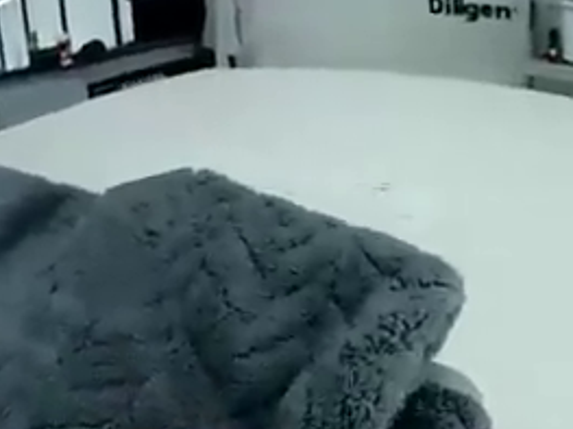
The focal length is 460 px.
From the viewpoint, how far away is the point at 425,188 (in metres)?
0.341

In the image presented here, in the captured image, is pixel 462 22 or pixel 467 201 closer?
pixel 467 201

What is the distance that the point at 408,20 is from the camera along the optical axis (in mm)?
2351

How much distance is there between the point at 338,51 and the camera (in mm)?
2563

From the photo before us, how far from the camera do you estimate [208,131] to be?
53.6cm

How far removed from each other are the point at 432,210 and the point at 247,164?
0.581ft

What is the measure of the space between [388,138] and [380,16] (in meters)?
2.238

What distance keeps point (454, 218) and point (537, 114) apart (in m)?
0.410

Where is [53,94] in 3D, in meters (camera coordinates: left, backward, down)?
(1.248, -2.203, -0.661)

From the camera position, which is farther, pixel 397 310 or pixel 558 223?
pixel 558 223

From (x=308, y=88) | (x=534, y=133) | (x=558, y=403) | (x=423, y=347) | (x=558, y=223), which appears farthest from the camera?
(x=308, y=88)

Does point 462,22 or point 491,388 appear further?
point 462,22

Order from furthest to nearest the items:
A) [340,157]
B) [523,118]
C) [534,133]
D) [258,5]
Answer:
[258,5]
[523,118]
[534,133]
[340,157]

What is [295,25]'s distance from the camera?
2586mm

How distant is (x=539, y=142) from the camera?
0.456m

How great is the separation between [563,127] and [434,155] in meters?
0.256

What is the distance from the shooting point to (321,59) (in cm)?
261.9

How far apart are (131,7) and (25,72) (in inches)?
64.89

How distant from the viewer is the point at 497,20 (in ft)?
6.935

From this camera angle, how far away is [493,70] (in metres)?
2.235

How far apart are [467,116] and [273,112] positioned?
25.5 centimetres

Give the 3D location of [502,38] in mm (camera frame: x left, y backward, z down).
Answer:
(-1139, -2138, -952)

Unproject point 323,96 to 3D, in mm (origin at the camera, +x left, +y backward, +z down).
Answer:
(-56, -682, -178)
